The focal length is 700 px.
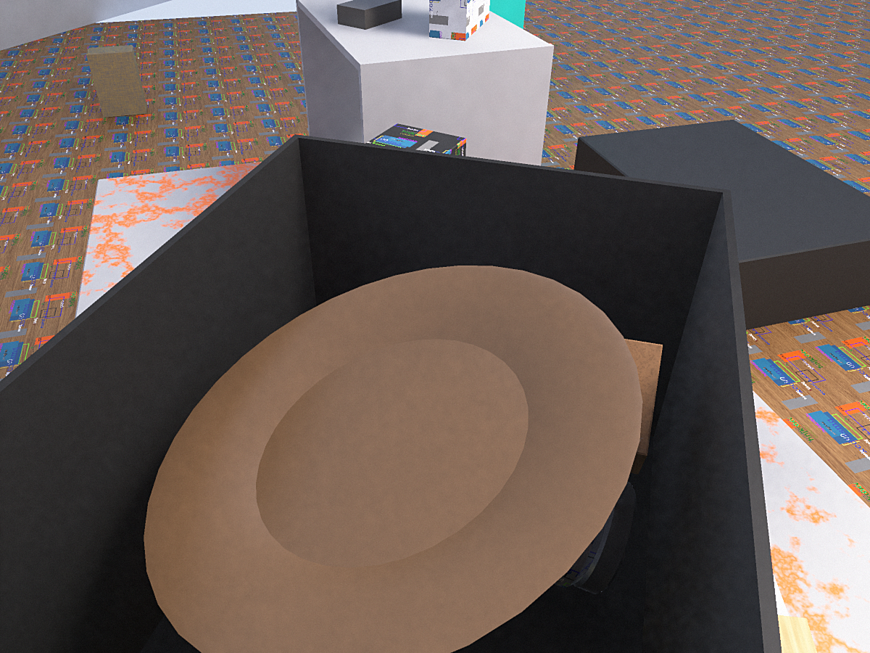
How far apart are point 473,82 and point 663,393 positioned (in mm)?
352

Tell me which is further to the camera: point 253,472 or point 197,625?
point 253,472

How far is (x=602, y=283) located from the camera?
502 mm

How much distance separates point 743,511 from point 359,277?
1.210 ft

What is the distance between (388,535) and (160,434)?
0.583ft

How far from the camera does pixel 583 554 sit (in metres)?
0.382

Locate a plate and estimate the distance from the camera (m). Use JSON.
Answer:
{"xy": [395, 468], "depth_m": 0.319}

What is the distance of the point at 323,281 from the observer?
574 mm

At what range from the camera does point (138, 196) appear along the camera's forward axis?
912 mm

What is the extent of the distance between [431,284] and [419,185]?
120mm

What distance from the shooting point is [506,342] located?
35.6 cm

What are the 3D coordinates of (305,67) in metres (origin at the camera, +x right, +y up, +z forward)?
(-0.165, 0.329, 0.895)

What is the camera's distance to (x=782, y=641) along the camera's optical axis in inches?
15.88

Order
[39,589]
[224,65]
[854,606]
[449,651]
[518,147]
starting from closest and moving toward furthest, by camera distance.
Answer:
[449,651] < [39,589] < [854,606] < [518,147] < [224,65]

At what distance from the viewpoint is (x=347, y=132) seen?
964mm

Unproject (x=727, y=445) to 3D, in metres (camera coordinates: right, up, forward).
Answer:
(0.124, -0.050, 0.297)

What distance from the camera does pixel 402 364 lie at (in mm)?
373
